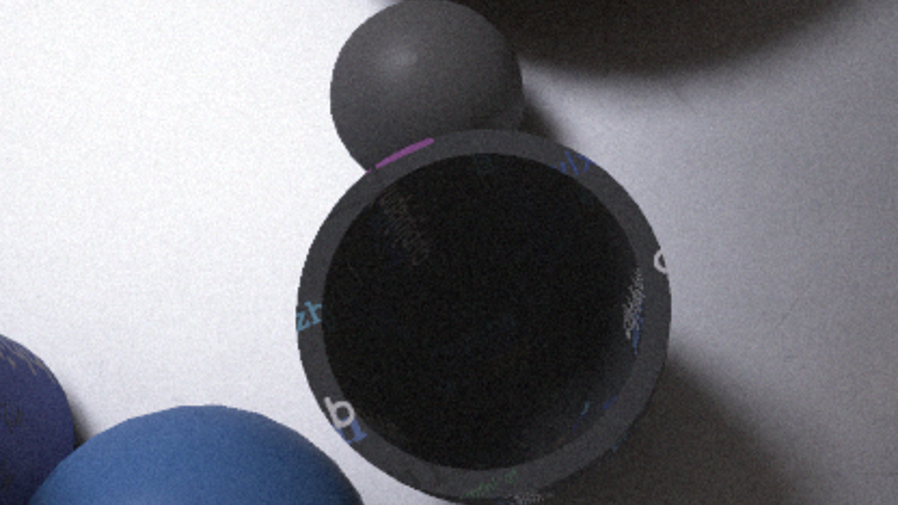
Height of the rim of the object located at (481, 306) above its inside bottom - 6 cm
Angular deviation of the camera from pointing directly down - 17 degrees
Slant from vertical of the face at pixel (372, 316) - 8 degrees
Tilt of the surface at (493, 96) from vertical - 36 degrees
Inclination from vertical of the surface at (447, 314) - 22 degrees
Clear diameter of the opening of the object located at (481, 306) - 5 cm
